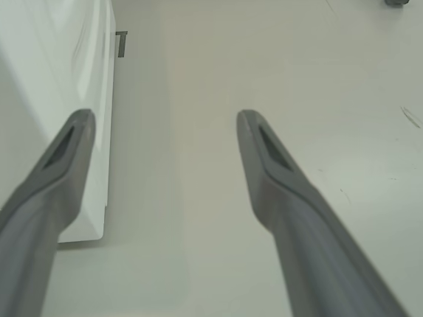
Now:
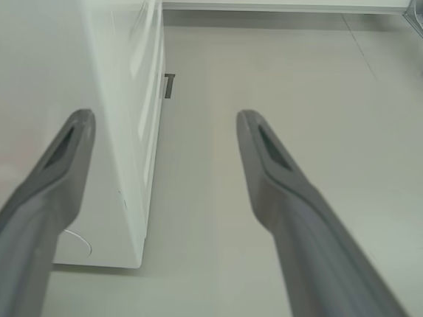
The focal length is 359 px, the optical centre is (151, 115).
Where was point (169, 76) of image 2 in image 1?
[121, 34]
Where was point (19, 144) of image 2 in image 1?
out of view
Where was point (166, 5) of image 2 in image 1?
out of view
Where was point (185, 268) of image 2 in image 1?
[152, 232]
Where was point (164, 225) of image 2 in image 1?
[127, 191]
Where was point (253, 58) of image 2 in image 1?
[207, 5]
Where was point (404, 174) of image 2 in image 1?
[369, 107]
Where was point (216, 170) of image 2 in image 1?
[177, 126]
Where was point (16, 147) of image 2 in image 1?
out of view
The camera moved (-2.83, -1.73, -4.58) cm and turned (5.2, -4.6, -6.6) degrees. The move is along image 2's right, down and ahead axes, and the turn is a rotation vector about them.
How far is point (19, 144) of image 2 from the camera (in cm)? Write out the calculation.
Match in image 1: out of view, so can't triangulate
Estimated depth ≈ 31.0 cm
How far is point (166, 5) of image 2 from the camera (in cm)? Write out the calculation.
Match in image 1: out of view, so can't triangulate
Estimated depth ≈ 90.4 cm
